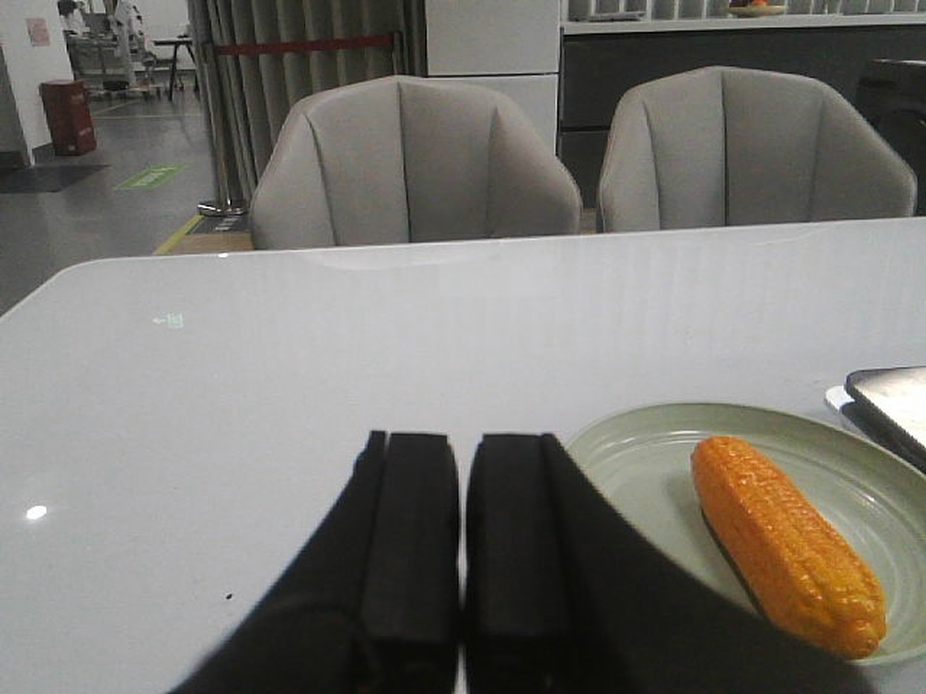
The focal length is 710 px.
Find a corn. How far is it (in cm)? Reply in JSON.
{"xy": [815, 589], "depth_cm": 28.4}
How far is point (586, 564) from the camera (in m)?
0.07
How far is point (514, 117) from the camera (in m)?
1.11
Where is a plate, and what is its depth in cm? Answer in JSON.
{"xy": [631, 454], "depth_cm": 42.0}
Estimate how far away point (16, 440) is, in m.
0.49
